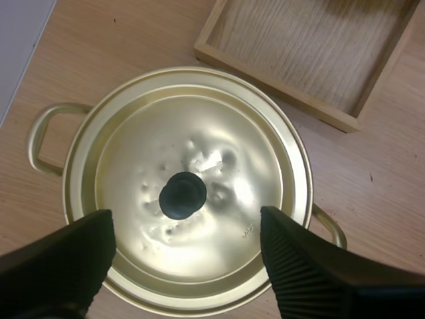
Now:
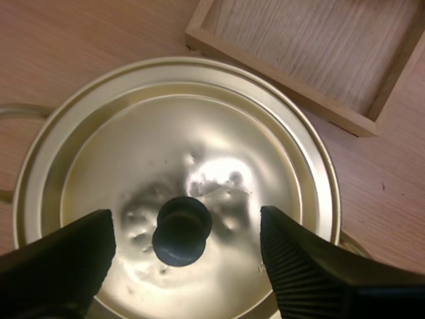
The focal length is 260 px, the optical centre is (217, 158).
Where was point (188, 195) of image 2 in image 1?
[189, 170]
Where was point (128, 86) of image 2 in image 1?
[146, 89]
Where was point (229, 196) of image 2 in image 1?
[221, 173]
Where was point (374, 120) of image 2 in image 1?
[356, 117]
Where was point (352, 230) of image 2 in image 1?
[341, 216]
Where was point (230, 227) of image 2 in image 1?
[221, 198]
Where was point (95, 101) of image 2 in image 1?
[122, 101]
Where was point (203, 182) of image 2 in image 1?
[201, 162]
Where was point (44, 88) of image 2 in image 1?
[83, 94]
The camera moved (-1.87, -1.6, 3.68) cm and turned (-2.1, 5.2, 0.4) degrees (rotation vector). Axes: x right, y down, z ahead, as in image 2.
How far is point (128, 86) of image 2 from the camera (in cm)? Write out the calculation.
Match in image 1: (146, 89)
Lens distortion: small
Without the rotation = (146, 89) rotated by (2.1, -5.2, -0.4) degrees = (118, 77)
Parallax in x = 118 - 128 = -10 px
Pixels from centre = 118 - 217 = -99 px
Depth = (focal length * move right - pixels from centre * move ahead) / parallax = (260 * (-1.87) - (-99) * 3.68) / (-10) = (-486.2 - (-364.32)) / (-10) = -121.88 / (-10) = 12.2 cm
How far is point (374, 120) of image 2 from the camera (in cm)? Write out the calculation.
Match in image 1: (356, 117)
Lens distortion: small
Without the rotation = (356, 117) rotated by (2.1, -5.2, -0.4) degrees = (327, 108)
Parallax in x = 327 - 374 = -47 px
Pixels from centre = 327 - 217 = 110 px
Depth = (focal length * move right - pixels from centre * move ahead) / parallax = (260 * (-1.87) - 110 * 3.68) / (-47) = (-486.2 - 404.8) / (-47) = -891 / (-47) = 19.0 cm
